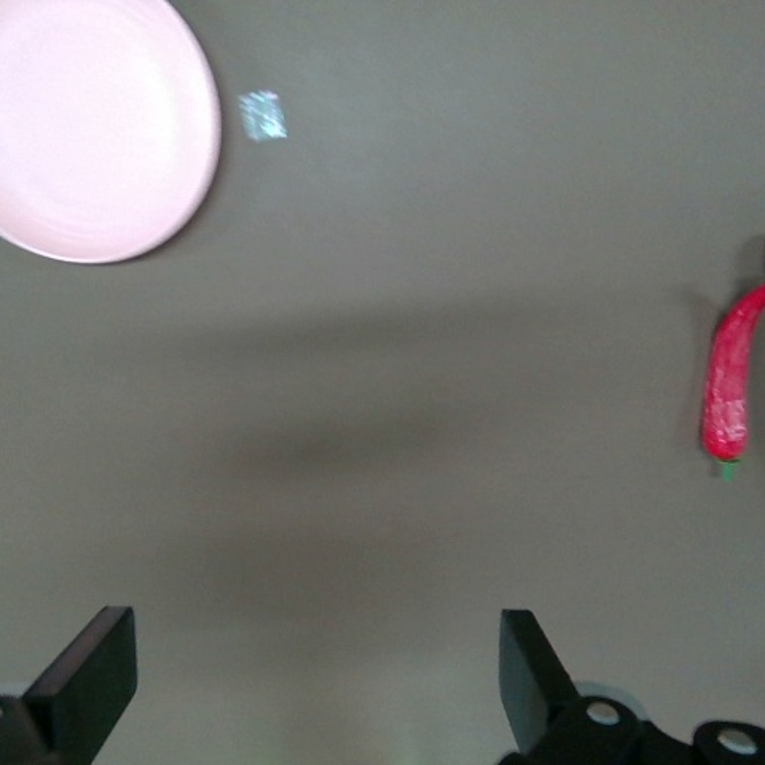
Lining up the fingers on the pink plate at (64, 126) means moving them 200 mm left and 225 mm up.
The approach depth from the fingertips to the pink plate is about 294 mm.
